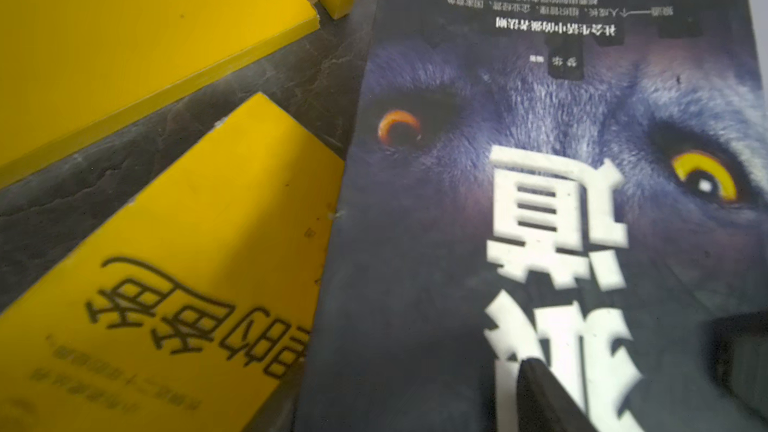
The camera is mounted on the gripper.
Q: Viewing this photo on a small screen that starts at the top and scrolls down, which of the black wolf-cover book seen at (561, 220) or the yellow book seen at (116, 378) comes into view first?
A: The black wolf-cover book.
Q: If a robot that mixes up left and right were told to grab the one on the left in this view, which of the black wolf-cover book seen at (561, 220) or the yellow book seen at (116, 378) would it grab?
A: The black wolf-cover book.
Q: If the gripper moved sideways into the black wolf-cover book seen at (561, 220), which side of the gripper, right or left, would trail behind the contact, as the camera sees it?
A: Left.
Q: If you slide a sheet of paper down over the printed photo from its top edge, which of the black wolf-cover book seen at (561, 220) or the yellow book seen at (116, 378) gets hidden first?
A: The black wolf-cover book.
